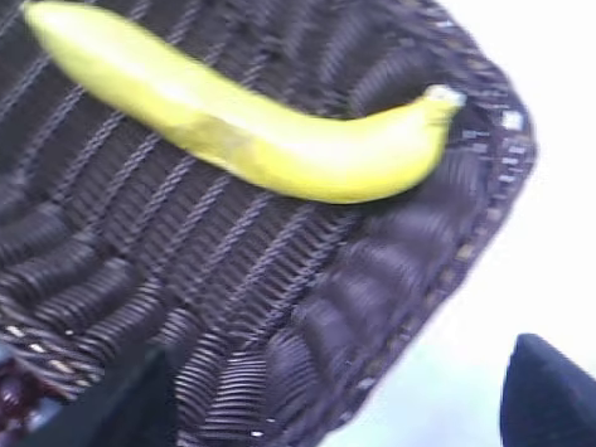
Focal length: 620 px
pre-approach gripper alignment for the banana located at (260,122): 3.1 centimetres to the left / 2.0 centimetres up.
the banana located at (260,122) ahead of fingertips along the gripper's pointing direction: 15.5 centimetres.
